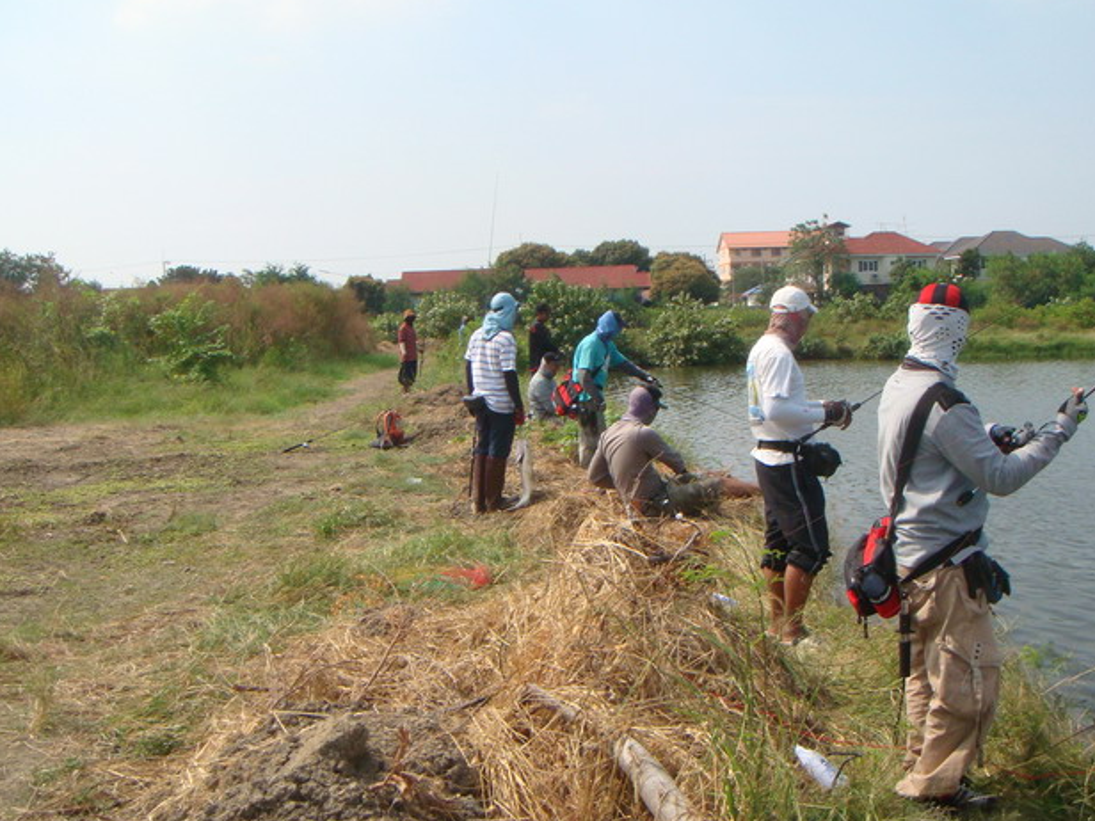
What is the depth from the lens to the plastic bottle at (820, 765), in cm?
346.1
